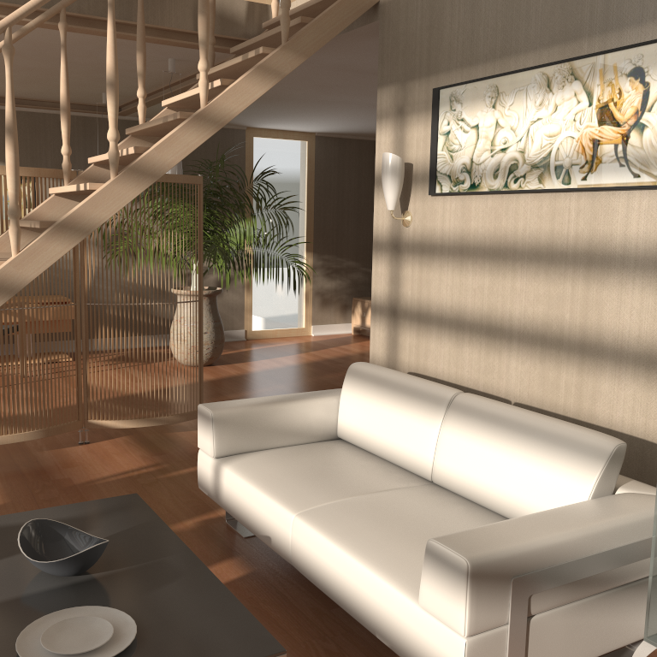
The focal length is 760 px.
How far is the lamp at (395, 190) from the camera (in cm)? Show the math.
Endpoints: (394, 154), (404, 227)
Real size ≈ 36.2 cm
Size in pixels = √((404 - 394)² + (227 - 154)²) = 74 px
Distance = focal length · real size / size in pixels = 760 · 36.2 / 74 = 371.8 cm
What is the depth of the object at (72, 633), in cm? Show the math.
Endpoints: (41, 642), (113, 628)
Real size ≈ 18.8 cm
Size in pixels = √((113 - 41)² + (642 - 628)²) = 73 px
Distance = focal length · real size / size in pixels = 760 · 18.8 / 73 = 195.7 cm
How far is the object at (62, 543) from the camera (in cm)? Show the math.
Endpoints: (18, 534), (94, 563)
Real size ≈ 25.2 cm
Size in pixels = √((94 - 18)² + (563 - 534)²) = 81 px
Distance = focal length · real size / size in pixels = 760 · 25.2 / 81 = 236.4 cm
